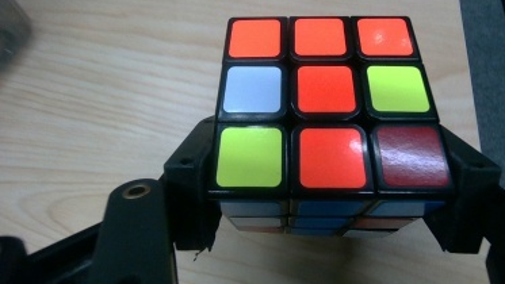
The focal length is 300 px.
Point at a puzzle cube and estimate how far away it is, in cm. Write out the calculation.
Pixel: (325, 104)
Opposite edges: (215, 126), (439, 126)
Span in pixels = 439 - 215 = 224 px
True span ≈ 5.9 cm
Distance from the camera = focal length · true span / span in pixels = 300 · 5.9 / 224 = 7.9 cm
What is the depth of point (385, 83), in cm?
8.3
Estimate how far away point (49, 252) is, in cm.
6.3
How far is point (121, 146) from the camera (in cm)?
15.3
